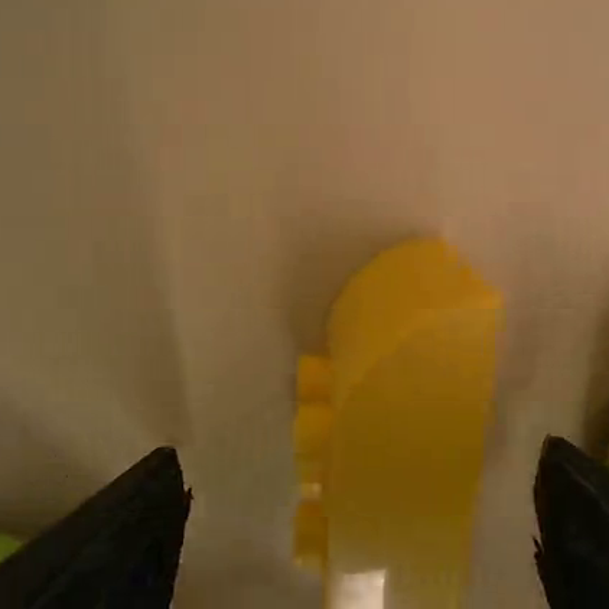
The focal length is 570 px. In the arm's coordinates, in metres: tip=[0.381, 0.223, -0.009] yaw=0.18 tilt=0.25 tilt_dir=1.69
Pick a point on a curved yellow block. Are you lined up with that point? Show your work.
Curved yellow block: pixel (394, 407)
Where the gripper would land: (360, 472)
Gap right in the picture ≈ 0.004 m
Gap up in the picture ≈ 0.023 m
Picture right, in the arm's axes = (cos(yaw), sin(yaw)) = (cos(0.18), sin(0.18)) = (0.984, 0.179)
Picture up, in the arm's axes = (-sin(yaw), cos(yaw)) = (-0.179, 0.984)
Move = gap right · picture right + gap up · picture up = 0.004 · (0.984, 0.179) + 0.023 · (-0.179, 0.984) = (0.000, 0.023) m
Goal = tip + move = (0.381, 0.223) + (0.000, 0.023) = (0.381, 0.246) m
Distance to move = √(0.000² + 0.023²) = 0.023 m
Lined up (within 0.02 m)? 0.023 ≥ 0.02, so no
